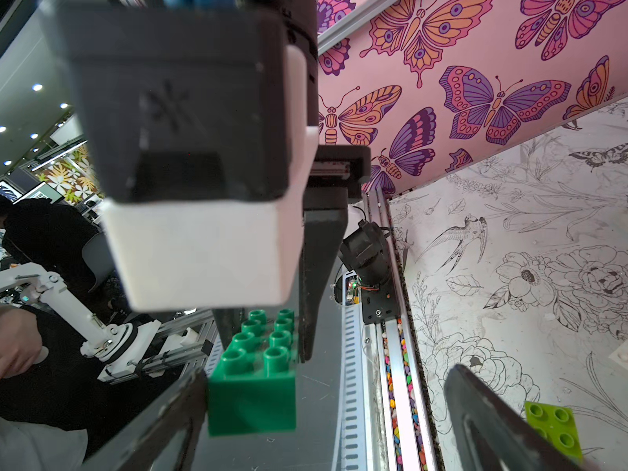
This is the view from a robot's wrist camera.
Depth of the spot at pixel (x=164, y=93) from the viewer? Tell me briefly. Depth: 4 cm.
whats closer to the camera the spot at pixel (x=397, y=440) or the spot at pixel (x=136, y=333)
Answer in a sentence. The spot at pixel (x=397, y=440) is closer.
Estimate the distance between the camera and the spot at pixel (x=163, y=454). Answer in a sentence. That's 8 cm.
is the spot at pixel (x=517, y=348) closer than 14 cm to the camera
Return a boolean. False
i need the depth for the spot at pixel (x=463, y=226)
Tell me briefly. 52 cm, roughly.
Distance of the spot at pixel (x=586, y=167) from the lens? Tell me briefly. 46 cm, roughly.
